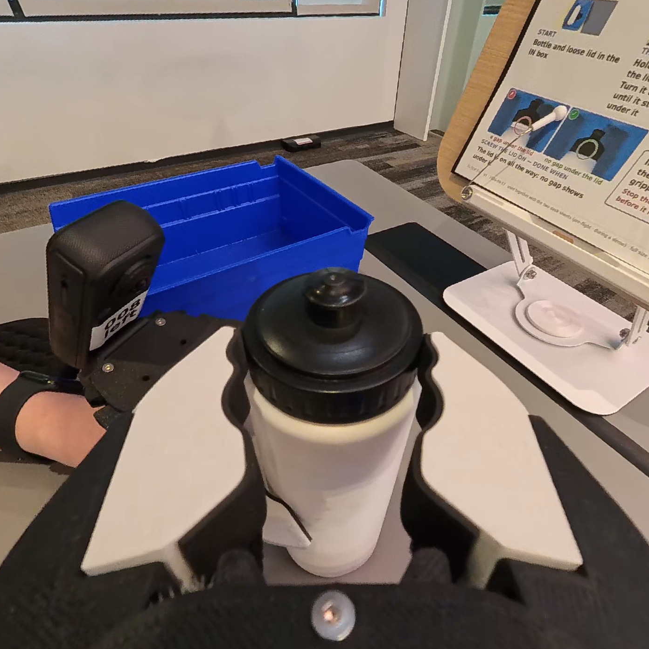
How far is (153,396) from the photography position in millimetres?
97

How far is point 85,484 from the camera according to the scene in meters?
0.073

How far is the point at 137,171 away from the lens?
2624mm

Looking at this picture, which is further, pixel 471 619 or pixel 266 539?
pixel 266 539

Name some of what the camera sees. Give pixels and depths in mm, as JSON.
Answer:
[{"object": "bottle", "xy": [327, 487], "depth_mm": 149}, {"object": "black mat", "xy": [414, 254], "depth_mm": 550}, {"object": "instruction board", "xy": [618, 99], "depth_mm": 286}, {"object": "empty blue bin", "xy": [230, 244], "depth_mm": 557}, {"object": "white stand", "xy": [560, 331], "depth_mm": 414}, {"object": "black lid", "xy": [330, 356], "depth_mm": 120}]

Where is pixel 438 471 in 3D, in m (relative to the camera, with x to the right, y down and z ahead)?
(0.023, 0.030, 0.072)

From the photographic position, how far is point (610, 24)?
28.9cm

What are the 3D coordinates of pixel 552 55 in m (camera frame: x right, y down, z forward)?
(0.189, -0.220, 0.322)

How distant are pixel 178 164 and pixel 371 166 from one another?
134.3 cm

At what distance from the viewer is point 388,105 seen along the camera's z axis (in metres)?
3.364

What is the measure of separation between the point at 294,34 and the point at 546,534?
10.827 ft

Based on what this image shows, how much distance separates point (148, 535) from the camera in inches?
2.46

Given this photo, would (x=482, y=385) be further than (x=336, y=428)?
No

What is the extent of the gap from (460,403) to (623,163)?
0.303 m

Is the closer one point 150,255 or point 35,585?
point 35,585

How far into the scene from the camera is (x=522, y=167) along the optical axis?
340 millimetres

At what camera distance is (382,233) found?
23.31 inches

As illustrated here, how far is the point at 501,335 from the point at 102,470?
0.422m
